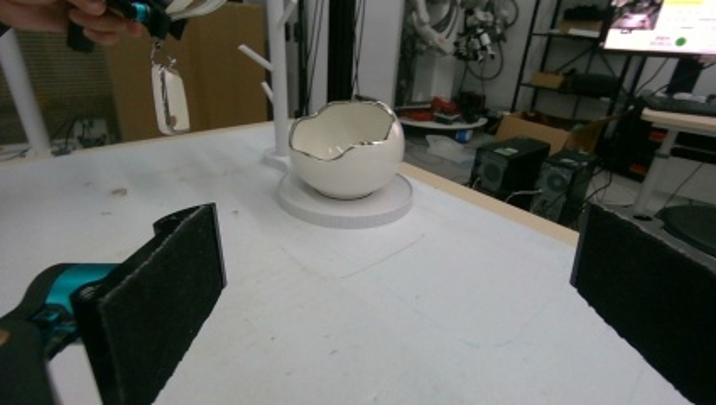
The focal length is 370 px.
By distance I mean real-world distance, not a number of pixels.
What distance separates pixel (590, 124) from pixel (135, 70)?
2.509 m

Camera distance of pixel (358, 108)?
0.449 m

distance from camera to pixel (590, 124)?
2.200 m

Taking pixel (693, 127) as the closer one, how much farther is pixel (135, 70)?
0.716 m

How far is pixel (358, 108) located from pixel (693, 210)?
0.988 m

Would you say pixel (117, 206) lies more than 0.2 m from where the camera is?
Yes

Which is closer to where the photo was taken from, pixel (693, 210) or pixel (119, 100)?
Pixel (693, 210)

